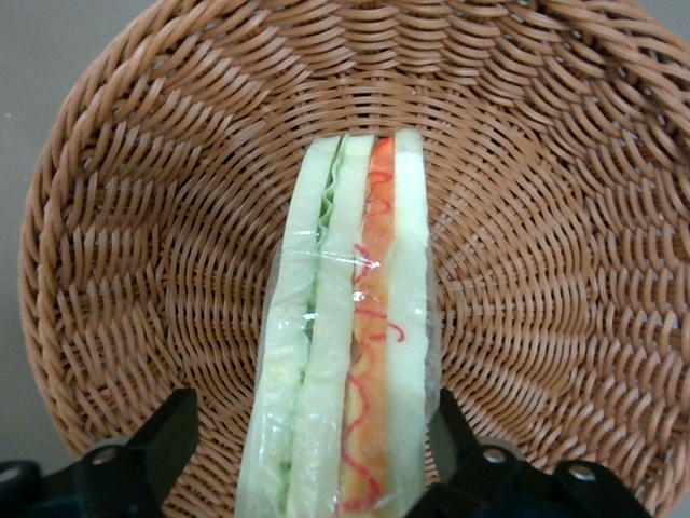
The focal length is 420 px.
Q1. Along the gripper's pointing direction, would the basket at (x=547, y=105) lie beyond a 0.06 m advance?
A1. nope

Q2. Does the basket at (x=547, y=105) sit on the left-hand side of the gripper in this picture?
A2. nope

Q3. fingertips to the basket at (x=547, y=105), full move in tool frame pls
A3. 0.095 m right / 0.115 m up / 0.028 m forward

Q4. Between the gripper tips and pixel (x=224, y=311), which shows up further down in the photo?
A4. the gripper tips

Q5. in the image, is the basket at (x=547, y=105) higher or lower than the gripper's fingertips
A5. higher

